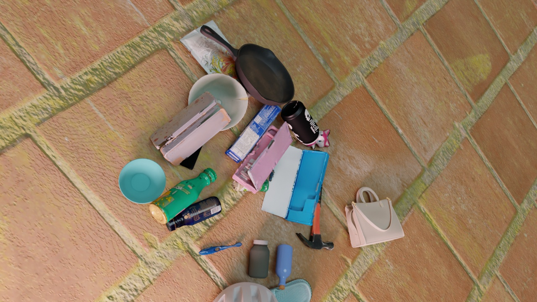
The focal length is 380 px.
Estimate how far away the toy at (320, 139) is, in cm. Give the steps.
Edge pixels: (306, 145), (329, 144)
Physical size ≈ 8.0 cm
Apparent size = √((329 − 306)² + (145 − 144)²) = 23 px
Distance from the camera = focal length × physical size / apparent size = 380 × 8.0 / 23 = 132.2 cm
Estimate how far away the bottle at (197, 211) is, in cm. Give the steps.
Edge pixels: (166, 225), (220, 202)
Physical size ≈ 16.7 cm
Apparent size = √((220 − 166)² + (225 − 202)²) = 59 px
Distance from the camera = focal length × physical size / apparent size = 380 × 16.7 / 59 = 107.6 cm
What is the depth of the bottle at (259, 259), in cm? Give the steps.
Edge pixels: (260, 239), (257, 278)
Physical size ≈ 11.5 cm
Apparent size = √((260 − 257)² + (278 − 239)²) = 39 px
Distance from the camera = focal length × physical size / apparent size = 380 × 11.5 / 39 = 112.1 cm
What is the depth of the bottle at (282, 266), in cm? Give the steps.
Edge pixels: (285, 244), (282, 289)
Physical size ≈ 13.8 cm
Apparent size = √((285 − 282)² + (289 − 244)²) = 45 px
Distance from the camera = focal length × physical size / apparent size = 380 × 13.8 / 45 = 116.5 cm
